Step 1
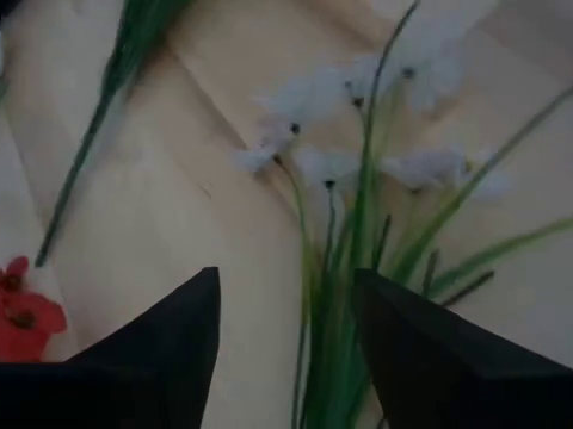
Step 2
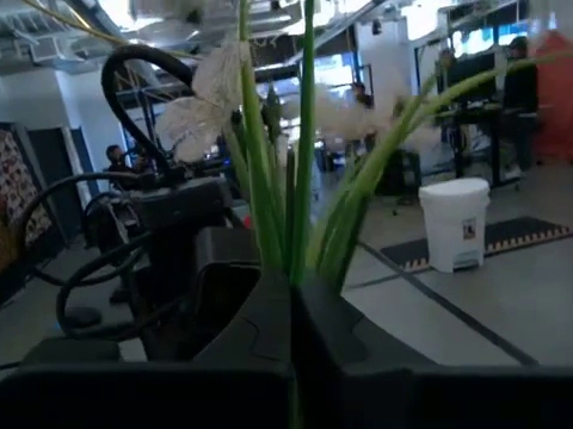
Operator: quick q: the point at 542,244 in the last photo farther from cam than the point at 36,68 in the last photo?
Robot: No.
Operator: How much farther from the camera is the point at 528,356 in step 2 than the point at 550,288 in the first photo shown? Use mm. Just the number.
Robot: 1821
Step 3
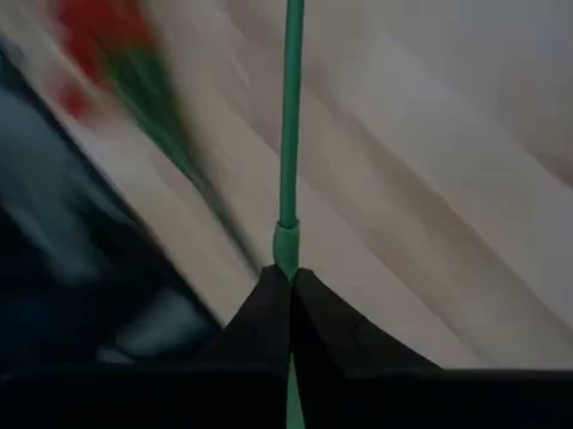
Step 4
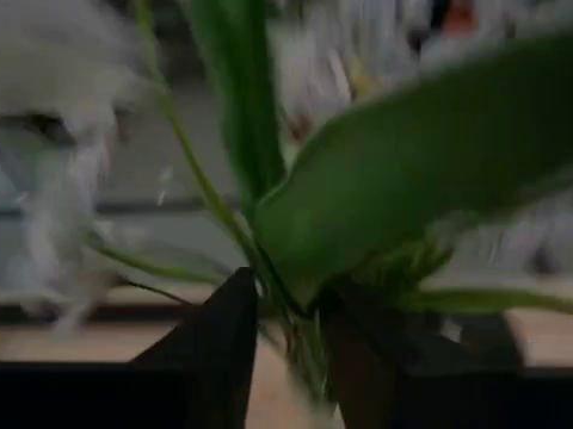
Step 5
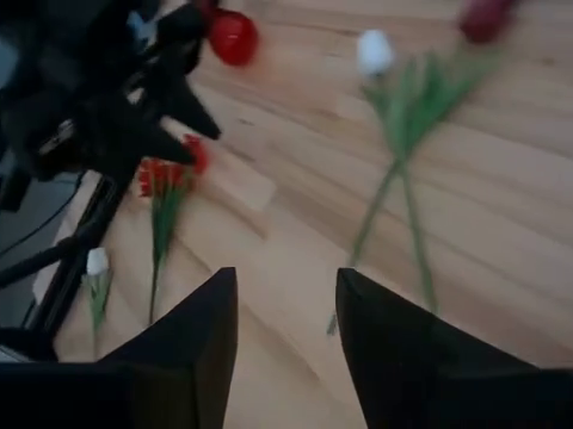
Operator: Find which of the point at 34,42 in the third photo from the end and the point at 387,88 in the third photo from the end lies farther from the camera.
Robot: point at 34,42 in the third photo from the end
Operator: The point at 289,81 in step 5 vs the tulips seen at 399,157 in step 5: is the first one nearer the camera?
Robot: No.
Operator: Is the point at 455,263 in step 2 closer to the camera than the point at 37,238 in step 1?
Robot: No.
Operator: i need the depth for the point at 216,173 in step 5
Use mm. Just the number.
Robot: 523
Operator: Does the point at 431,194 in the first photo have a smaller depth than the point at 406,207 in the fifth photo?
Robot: Yes.
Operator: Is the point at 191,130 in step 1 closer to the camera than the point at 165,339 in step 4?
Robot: No.
